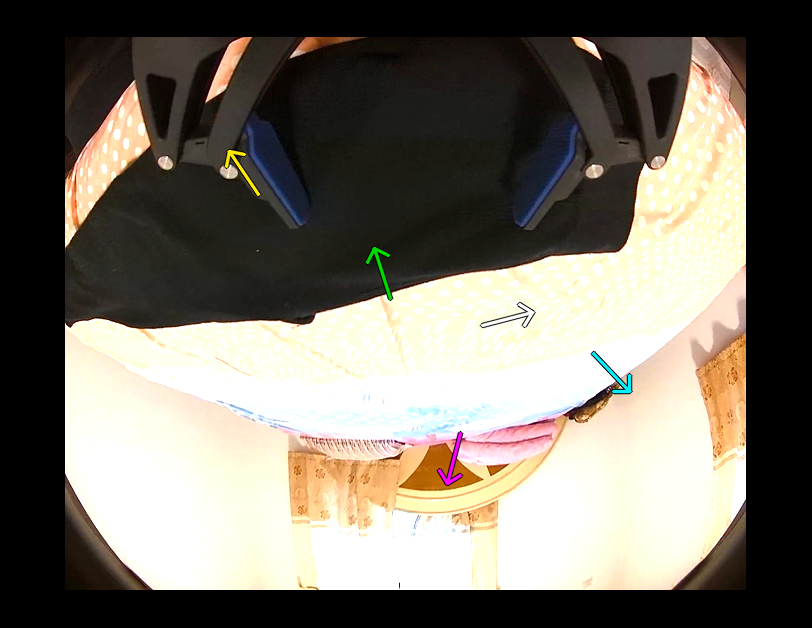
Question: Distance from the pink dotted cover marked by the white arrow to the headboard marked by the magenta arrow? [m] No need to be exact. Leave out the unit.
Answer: 1.69

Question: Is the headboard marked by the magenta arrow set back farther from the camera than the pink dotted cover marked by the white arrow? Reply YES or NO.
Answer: YES

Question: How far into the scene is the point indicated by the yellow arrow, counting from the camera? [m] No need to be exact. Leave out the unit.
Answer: 0.05

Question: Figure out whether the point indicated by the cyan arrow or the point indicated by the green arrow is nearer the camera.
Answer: point indicated by the green arrow

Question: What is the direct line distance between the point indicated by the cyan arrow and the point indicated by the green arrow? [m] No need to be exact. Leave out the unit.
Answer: 2.17

